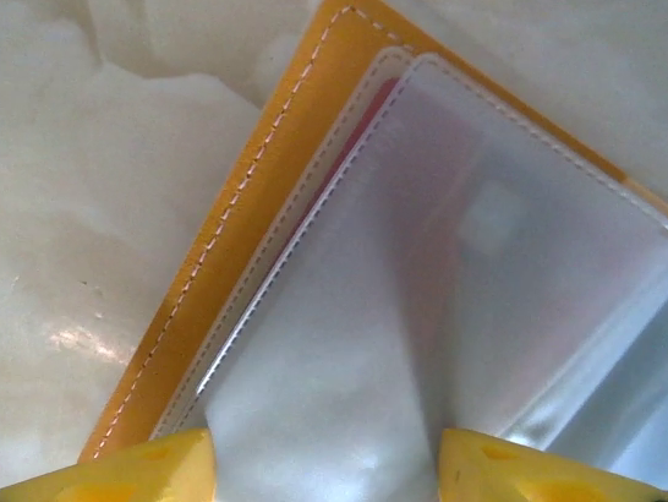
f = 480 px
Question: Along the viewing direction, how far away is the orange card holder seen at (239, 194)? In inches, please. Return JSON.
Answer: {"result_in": 3.5}

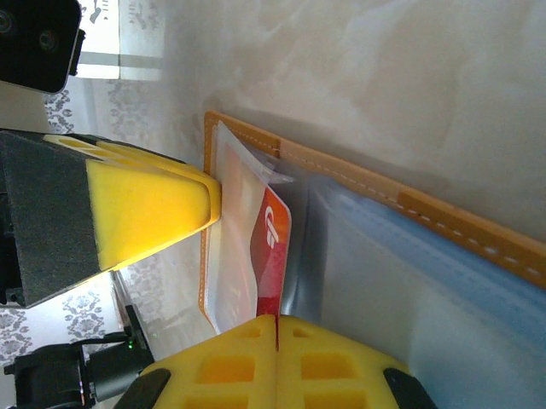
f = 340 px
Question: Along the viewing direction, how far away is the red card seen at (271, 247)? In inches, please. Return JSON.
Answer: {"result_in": 3.8}

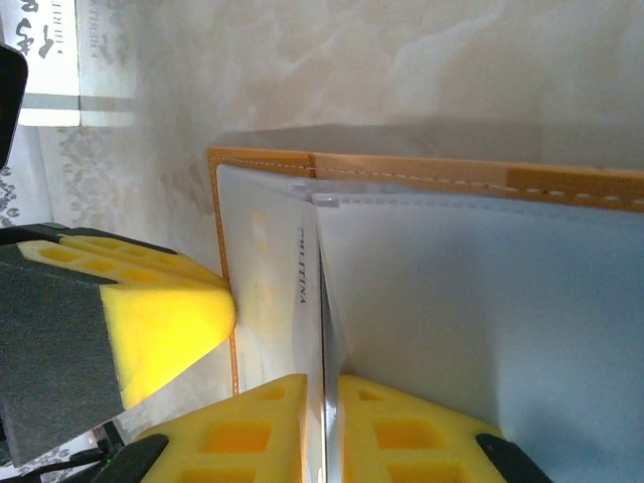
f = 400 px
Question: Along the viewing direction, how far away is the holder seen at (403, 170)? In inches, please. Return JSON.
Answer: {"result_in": 3.1}

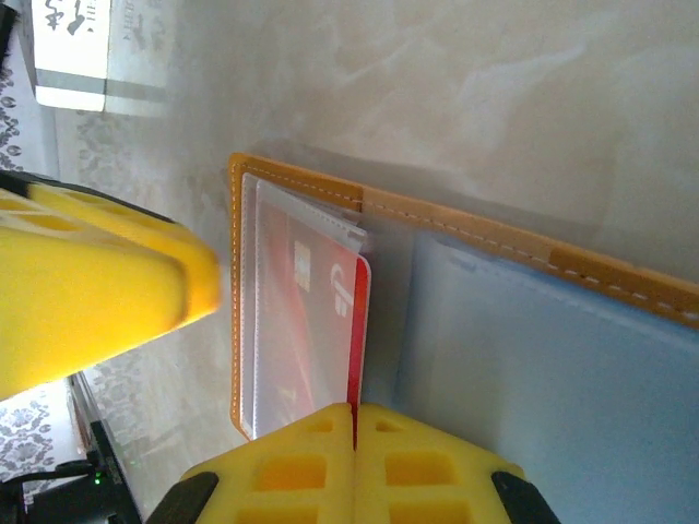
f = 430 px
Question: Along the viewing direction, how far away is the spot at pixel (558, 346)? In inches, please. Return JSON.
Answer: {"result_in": 2.6}

